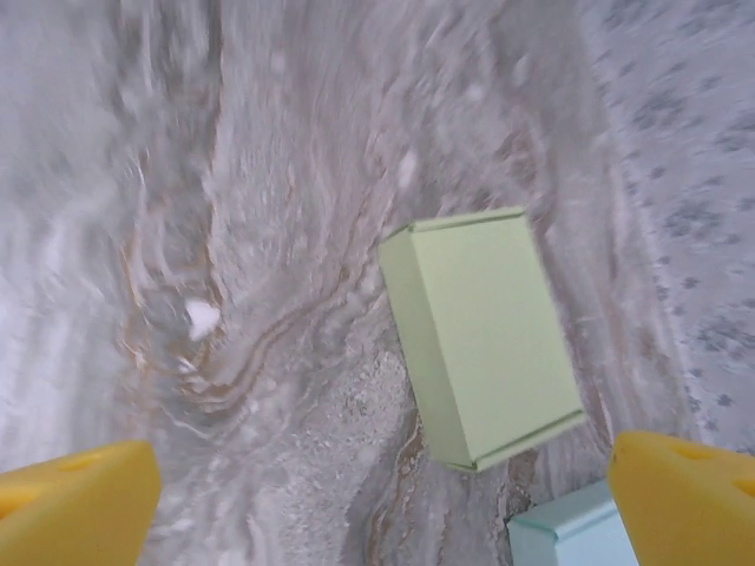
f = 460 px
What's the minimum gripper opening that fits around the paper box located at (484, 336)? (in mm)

111 millimetres

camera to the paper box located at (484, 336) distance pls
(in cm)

28.8 centimetres

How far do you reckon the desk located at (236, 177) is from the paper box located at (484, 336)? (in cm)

18.2 centimetres

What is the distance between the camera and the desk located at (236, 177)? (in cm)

28.1 centimetres

